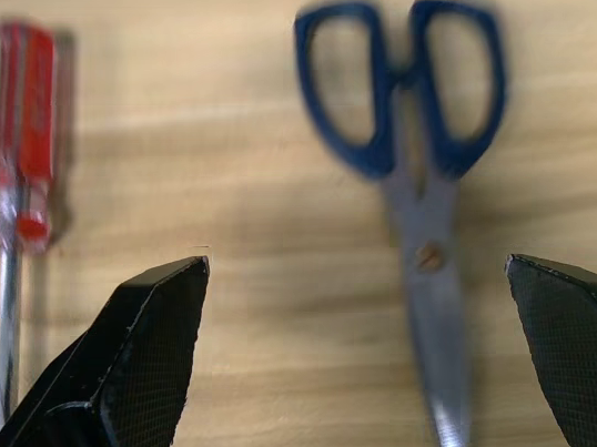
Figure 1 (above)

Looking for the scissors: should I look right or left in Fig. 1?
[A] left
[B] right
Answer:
B
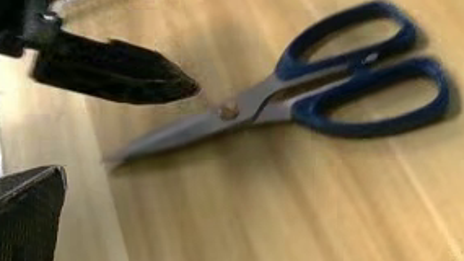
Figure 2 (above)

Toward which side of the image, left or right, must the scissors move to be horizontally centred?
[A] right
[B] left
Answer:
B
